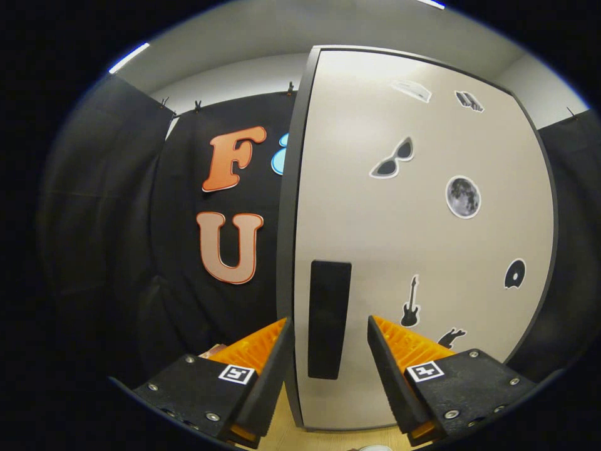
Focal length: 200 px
The spot at pixel column 483, row 120 is how far from the camera? Answer in a sentence.
Looking through the camera, the spot at pixel column 483, row 120 is about 15.5 centimeters away.
what's the real distance the spot at pixel column 166, row 315 to the spot at pixel column 397, row 260
Answer in a sentence.
Taking depth into account, the spot at pixel column 166, row 315 and the spot at pixel column 397, row 260 are 100.3 centimeters apart.
What depth does the camera see the spot at pixel column 414, row 355 at? Answer in a sentence.
Seen from the camera, the spot at pixel column 414, row 355 lies at a depth of 7.1 centimeters.
How much distance separates the camera from the spot at pixel column 191, row 145? Answer in a sentence.
The spot at pixel column 191, row 145 has a depth from the camera of 89.3 centimeters.
Does the spot at pixel column 166, row 315 appear deeper in the image than the spot at pixel column 397, row 260?
Yep
